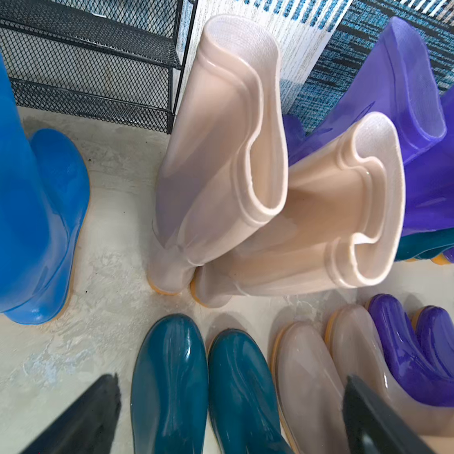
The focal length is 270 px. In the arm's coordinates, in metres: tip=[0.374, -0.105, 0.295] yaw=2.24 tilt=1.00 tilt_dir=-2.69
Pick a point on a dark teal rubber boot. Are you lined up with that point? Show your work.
Dark teal rubber boot: pixel (171, 369)
Going straight down, the gripper lands at: (165, 391)
Offset right in the picture ≈ 0.004 m
Offset up in the picture ≈ 0.018 m
Picture right, in the arm's axes = (cos(yaw), sin(yaw)) = (cos(2.24), sin(2.24)) = (-0.620, 0.784)
Picture up, in the arm's axes = (-sin(yaw), cos(yaw)) = (-0.784, -0.620)
Move = offset right × picture right + offset up × picture up = 0.004 × (-0.620, 0.784) + 0.018 × (-0.784, -0.620) = (-0.017, -0.008) m
New position = tip + move = (0.374, -0.105) + (-0.017, -0.008) = (0.357, -0.113) m
Length of the move = √((-0.017)² + (-0.008)²) = 0.019 m
Lined up (within 0.02 m)? 0.019 < 0.02, so yes
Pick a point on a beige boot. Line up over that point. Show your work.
Beige boot: pixel (223, 172)
Going straight down, the gripper lands at: (165, 391)
Offset right in the picture ≈ 0.003 m
Offset up in the picture ≈ 0.116 m
Picture right, in the arm's axes = (cos(yaw), sin(yaw)) = (cos(2.24), sin(2.24)) = (-0.620, 0.784)
Picture up, in the arm's axes = (-sin(yaw), cos(yaw)) = (-0.784, -0.620)
Move = offset right × picture right + offset up × picture up = 0.003 × (-0.620, 0.784) + 0.116 × (-0.784, -0.620) = (-0.093, -0.070) m
New position = tip + move = (0.374, -0.105) + (-0.093, -0.070) = (0.281, -0.175) m
Length of the move = √((-0.093)² + (-0.070)²) = 0.116 m
Already lined up (within 0.02 m)? 0.116 ≥ 0.02, so no
